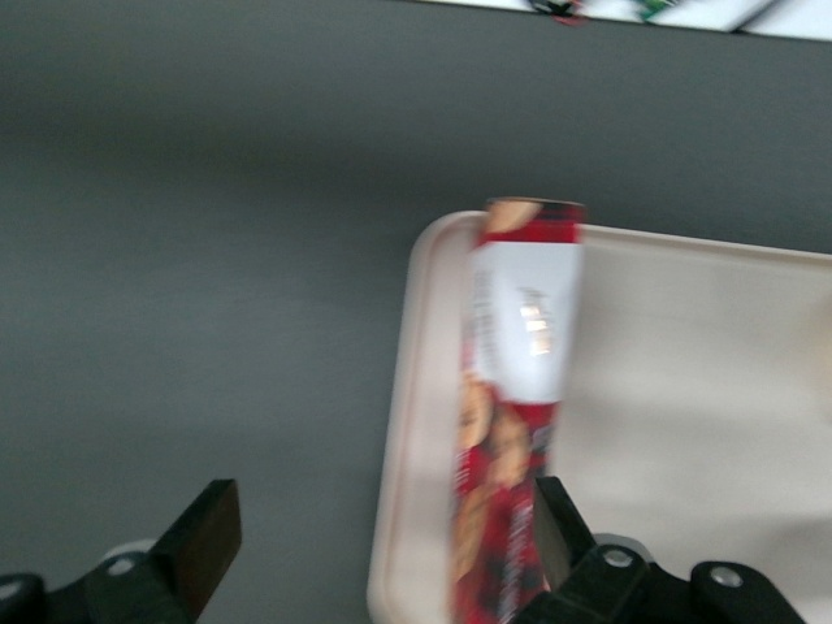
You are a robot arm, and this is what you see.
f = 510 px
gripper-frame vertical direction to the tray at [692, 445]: Down.
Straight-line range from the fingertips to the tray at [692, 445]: 0.224 meters.
